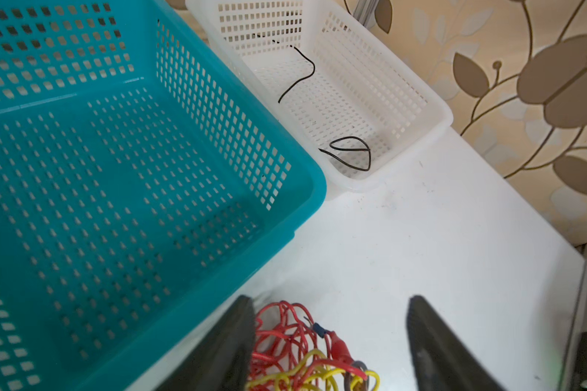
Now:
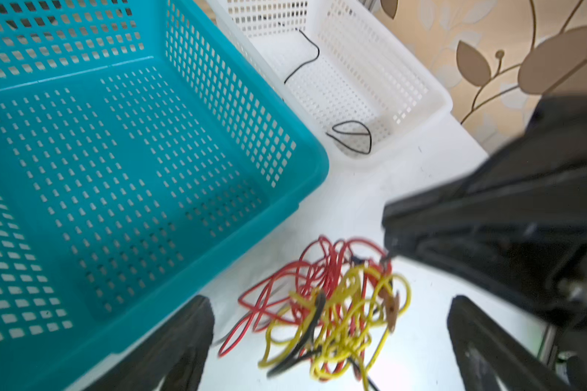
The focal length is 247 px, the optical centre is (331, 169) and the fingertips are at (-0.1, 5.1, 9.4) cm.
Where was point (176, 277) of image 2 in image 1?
[165, 317]
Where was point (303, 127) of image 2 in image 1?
[299, 147]
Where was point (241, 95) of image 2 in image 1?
[233, 115]
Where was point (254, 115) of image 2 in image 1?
[247, 135]
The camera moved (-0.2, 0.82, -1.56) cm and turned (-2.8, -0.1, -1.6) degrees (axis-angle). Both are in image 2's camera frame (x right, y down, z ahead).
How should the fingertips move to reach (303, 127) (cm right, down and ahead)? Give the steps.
Same point in image 1: (299, 147)
Lens distortion: small
Without the rotation = (299, 147) rotated by (2.8, 0.1, 1.6) degrees = (300, 134)
Parallax in y = 134 - 127 = 7 px, too small to triangulate
Estimated depth: about 26.1 cm
Right of the camera: about -3.0 cm
Down from the camera: about -4.1 cm
From the fingertips = (right, down, depth) - fingertips = (-3.0, -4.1, 26.1) - (-0.1, 5.1, 9.4) = (-2.9, -9.2, 16.7) cm
Would the fingertips close on that exact spot? no
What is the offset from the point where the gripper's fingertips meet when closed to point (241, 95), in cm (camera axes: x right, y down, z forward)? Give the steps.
Same point in image 1: (233, 115)
Lens distortion: small
Without the rotation = (233, 115) rotated by (2.8, 0.1, 1.6) degrees = (234, 99)
Parallax in x = 234 - 241 = -7 px, too small to triangulate
Estimated depth: about 28.8 cm
Right of the camera: about -10.6 cm
Down from the camera: about -8.0 cm
From the fingertips = (right, down, depth) - fingertips = (-10.6, -8.0, 28.8) - (-0.1, 5.1, 9.4) = (-10.5, -13.1, 19.4) cm
Would the fingertips close on that exact spot? no
